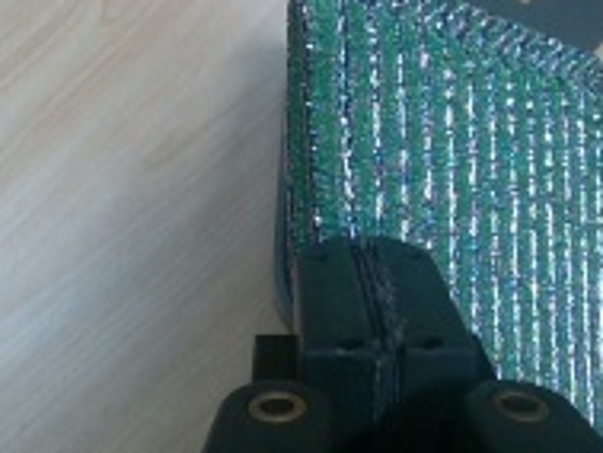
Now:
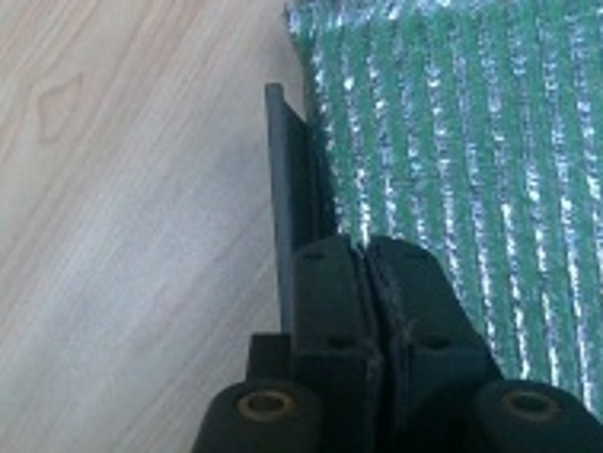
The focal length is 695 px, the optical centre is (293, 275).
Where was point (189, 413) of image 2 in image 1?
[179, 215]
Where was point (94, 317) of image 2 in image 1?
[118, 142]
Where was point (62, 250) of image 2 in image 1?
[103, 94]
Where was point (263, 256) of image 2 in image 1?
[249, 120]
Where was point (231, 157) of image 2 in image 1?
[238, 55]
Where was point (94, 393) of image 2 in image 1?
[108, 195]
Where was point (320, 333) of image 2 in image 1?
on the gripper
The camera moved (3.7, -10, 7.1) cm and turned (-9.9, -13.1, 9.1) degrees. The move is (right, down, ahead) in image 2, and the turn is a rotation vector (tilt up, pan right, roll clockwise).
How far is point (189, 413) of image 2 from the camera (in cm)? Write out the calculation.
Same point in image 1: (179, 215)
Lens distortion: small
With the camera's turn undone = (179, 215) rotated by (9.9, 13.1, -9.1) degrees = (320, 99)
Shift in y = 99 - 413 = -314 px
Pixels from centre = 99 - 275 = -176 px
Depth = (focal length · move down - pixels from centre · move ahead) / shift = (695 · (-10) - (-176) · 7.1) / (-314) = (-6950 - (-1249.6)) / (-314) = -5700.4 / (-314) = 18.2 cm
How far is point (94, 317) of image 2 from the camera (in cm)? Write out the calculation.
Same point in image 1: (118, 142)
Lens distortion: small
With the camera's turn undone = (118, 142) rotated by (9.9, 13.1, -9.1) degrees = (248, 37)
Shift in y = 37 - 317 = -280 px
Pixels from centre = 37 - 275 = -238 px
Depth = (focal length · move down - pixels from centre · move ahead) / shift = (695 · (-10) - (-238) · 7.1) / (-280) = (-6950 - (-1689.8)) / (-280) = -5260.2 / (-280) = 18.8 cm
